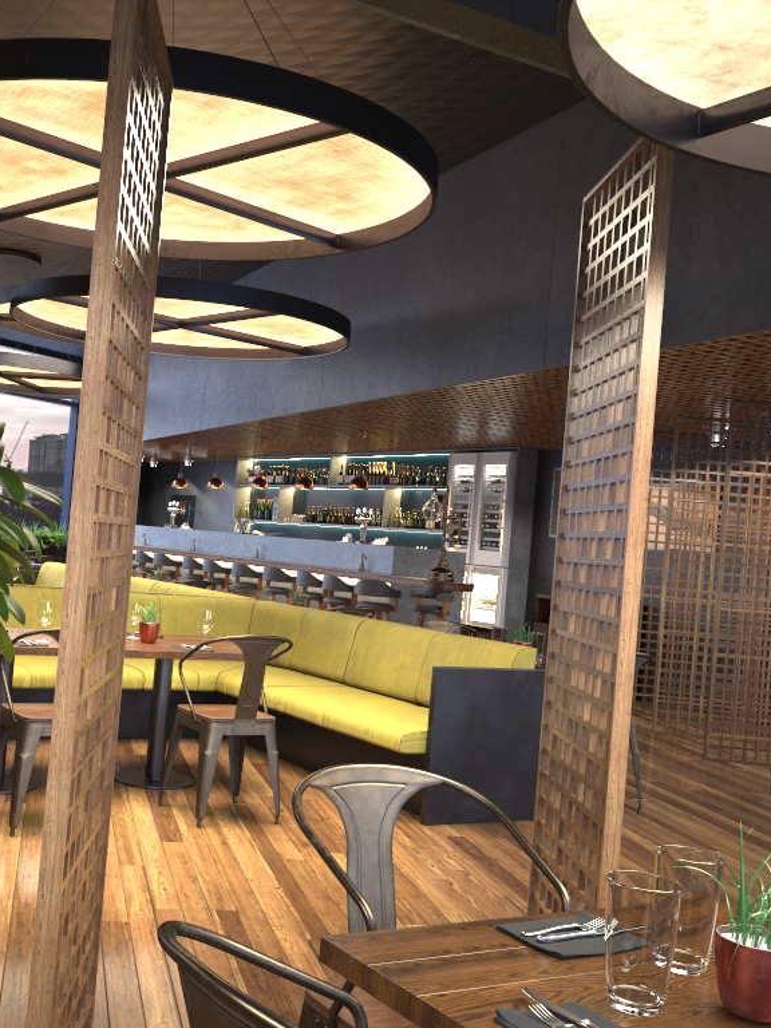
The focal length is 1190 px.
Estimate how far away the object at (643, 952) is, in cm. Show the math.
Opposite edges: (643, 871), (640, 1016)
Real size: about 20.4 cm
Size in pixels = sqrt((643 - 640)^2 + (1016 - 871)^2) = 145 px
Distance = focal length * real size / size in pixels = 1190 * 20.4 / 145 = 167.4 cm
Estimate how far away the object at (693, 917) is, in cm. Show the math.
Opposite edges: (687, 845), (687, 975)
Real size: about 20.4 cm
Size in pixels = 975 - 845 = 130 px
Distance = focal length * real size / size in pixels = 1190 * 20.4 / 130 = 186.7 cm
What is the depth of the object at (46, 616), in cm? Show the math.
Opposite edges: (45, 598), (46, 630)
Real size: about 16.0 cm
Size in pixels = sqrt((46 - 45)^2 + (630 - 598)^2) = 32 px
Distance = focal length * real size / size in pixels = 1190 * 16.0 / 32 = 595.0 cm
